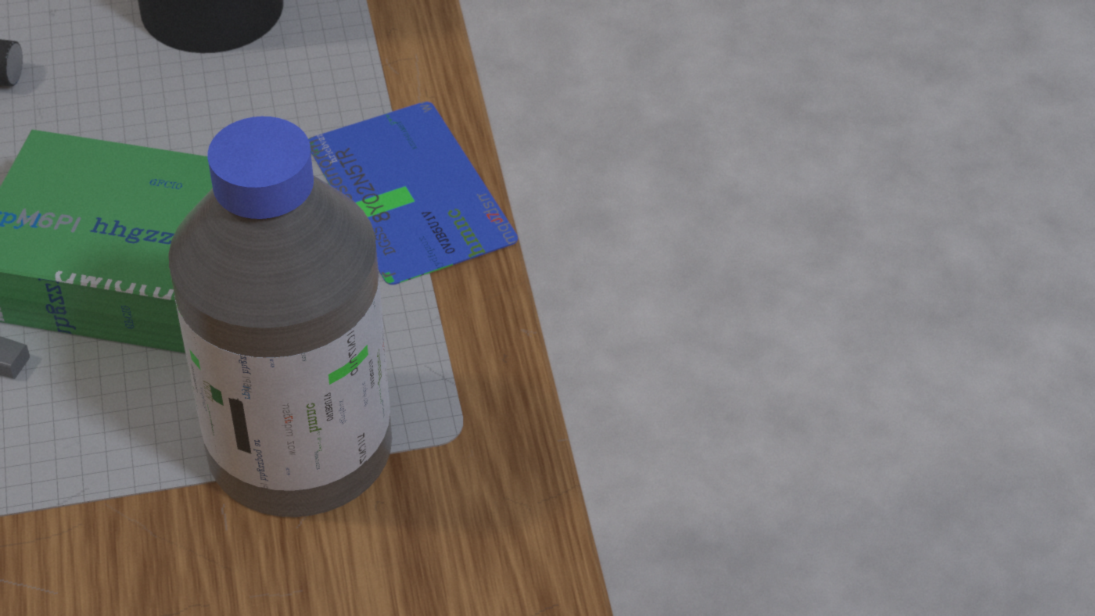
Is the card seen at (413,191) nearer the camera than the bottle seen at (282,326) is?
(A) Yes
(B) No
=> B
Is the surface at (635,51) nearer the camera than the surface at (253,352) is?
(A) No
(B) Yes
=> A
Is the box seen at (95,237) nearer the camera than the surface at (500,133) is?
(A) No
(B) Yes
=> B
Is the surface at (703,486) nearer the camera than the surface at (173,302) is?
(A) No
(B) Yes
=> A
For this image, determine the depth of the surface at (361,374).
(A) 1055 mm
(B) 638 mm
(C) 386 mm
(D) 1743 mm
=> B
